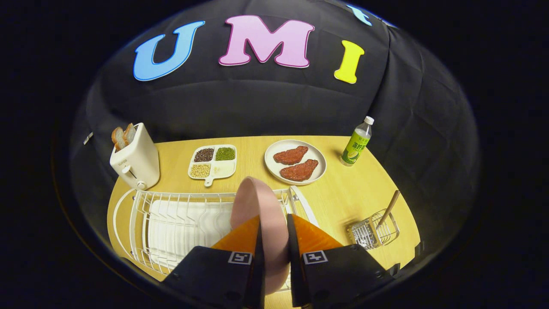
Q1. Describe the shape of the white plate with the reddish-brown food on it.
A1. round and flat

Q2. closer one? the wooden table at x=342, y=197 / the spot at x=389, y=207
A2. The spot at x=389, y=207.

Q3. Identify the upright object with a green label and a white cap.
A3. It is a plastic drink bottle.

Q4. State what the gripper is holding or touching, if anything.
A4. The gripper is holding a pink, rounded, plate-like object.

